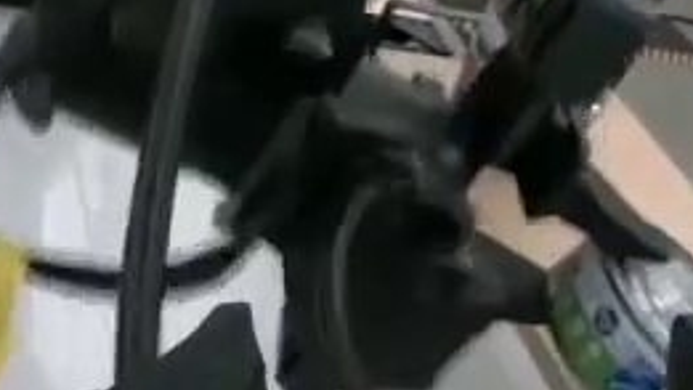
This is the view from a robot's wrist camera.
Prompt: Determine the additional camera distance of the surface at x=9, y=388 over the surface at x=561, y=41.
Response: ~21.4 centimetres

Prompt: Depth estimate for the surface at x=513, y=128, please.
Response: ~25.5 centimetres

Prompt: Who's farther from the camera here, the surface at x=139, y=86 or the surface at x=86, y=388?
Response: the surface at x=86, y=388

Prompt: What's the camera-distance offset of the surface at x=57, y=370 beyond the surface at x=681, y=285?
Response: ~16.3 centimetres

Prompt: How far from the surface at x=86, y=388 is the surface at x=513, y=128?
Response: ~30.2 centimetres

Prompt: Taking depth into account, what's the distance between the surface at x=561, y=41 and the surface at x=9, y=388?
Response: ~34.3 centimetres

